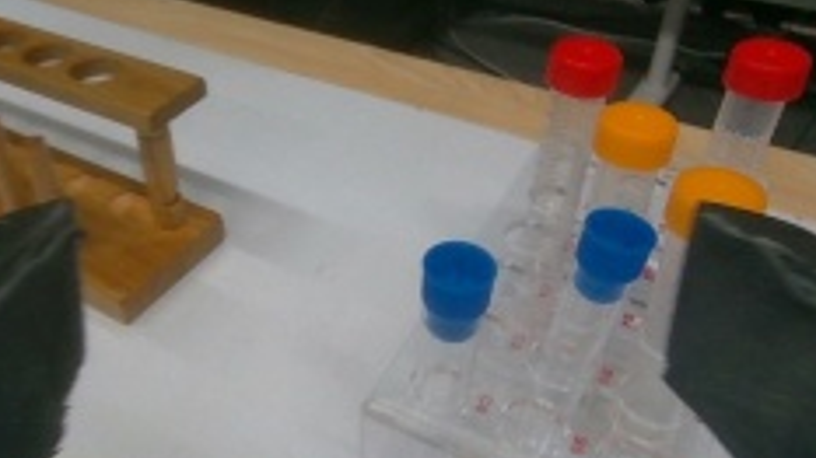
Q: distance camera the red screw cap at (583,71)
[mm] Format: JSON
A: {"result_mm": 225}
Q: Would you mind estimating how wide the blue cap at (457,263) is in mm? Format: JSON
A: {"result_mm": 14}
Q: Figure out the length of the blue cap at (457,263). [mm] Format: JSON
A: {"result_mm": 22}
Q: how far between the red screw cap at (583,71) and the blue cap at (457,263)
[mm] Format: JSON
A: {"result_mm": 91}
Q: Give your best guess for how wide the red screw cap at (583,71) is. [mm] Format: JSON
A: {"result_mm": 21}
